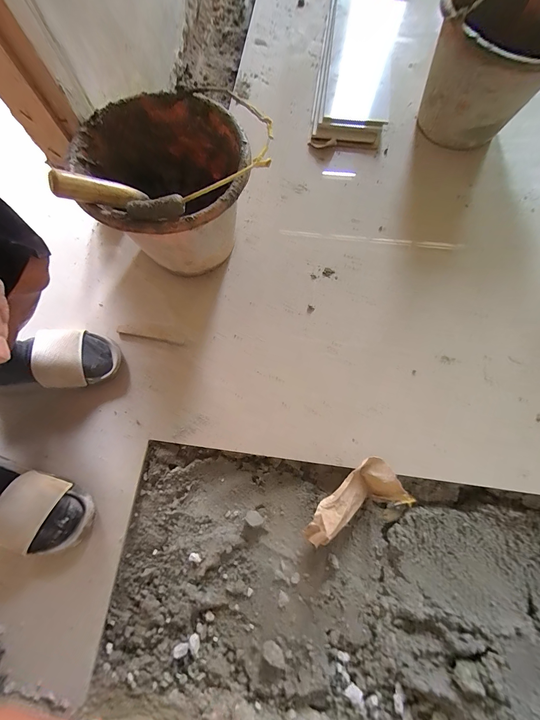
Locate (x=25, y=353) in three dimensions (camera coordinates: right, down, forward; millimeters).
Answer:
(-418, -12, 473)

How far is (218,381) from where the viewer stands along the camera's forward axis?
0.53 meters

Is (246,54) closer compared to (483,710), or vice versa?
(483,710)

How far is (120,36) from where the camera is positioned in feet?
1.67

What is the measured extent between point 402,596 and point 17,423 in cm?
73.1

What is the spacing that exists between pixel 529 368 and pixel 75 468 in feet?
2.75

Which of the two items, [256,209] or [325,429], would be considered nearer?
[325,429]

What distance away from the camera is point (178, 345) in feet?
1.78

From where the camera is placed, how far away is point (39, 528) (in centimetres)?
42.9

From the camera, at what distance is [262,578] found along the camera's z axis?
44.9cm

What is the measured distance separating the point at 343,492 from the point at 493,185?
740 mm

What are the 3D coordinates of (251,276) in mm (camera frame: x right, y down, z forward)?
(-39, -176, 580)

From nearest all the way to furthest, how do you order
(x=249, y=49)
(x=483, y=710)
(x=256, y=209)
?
1. (x=483, y=710)
2. (x=256, y=209)
3. (x=249, y=49)

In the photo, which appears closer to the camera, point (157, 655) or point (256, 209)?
point (157, 655)

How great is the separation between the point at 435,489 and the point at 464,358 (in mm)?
249

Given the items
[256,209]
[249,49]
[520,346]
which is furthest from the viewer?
[249,49]

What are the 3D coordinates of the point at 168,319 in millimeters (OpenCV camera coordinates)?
(-210, -84, 570)

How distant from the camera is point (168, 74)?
68.1cm

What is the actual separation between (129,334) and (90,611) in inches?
18.16

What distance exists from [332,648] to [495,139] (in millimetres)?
1074

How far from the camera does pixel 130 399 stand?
1.700 feet

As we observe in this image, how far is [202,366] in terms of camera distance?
1.757 ft

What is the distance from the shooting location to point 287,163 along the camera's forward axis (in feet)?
2.14
